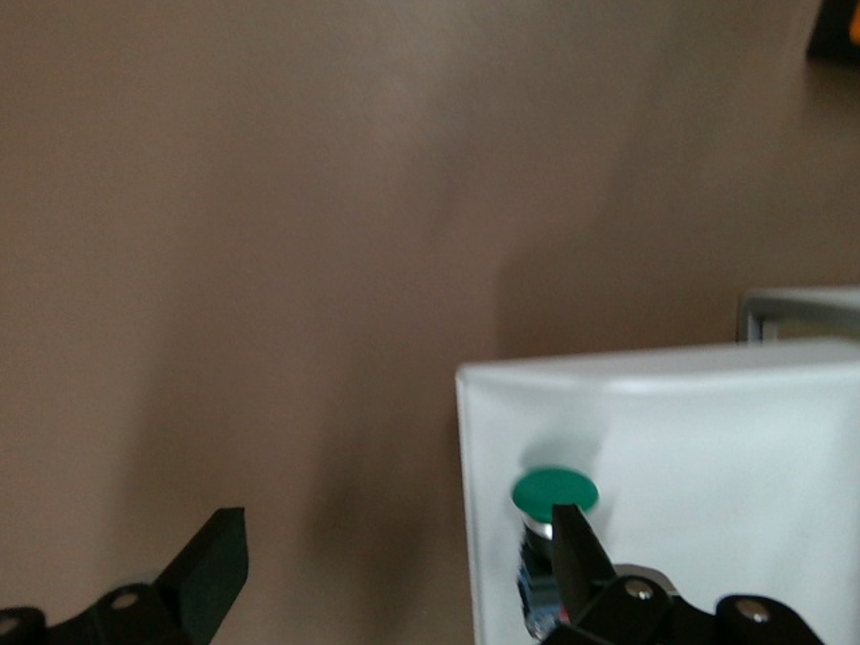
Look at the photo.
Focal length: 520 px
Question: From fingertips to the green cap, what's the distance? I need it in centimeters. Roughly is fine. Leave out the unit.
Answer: 8

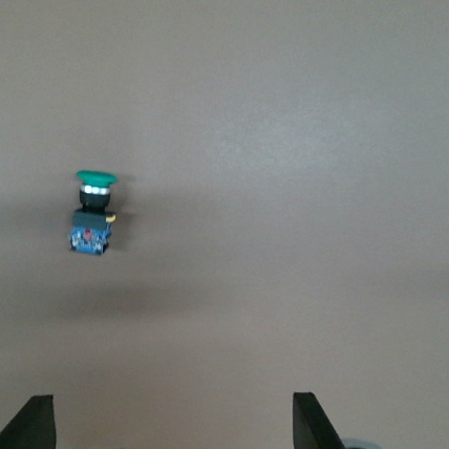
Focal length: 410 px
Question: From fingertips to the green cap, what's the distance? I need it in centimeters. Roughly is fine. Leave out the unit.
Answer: 27

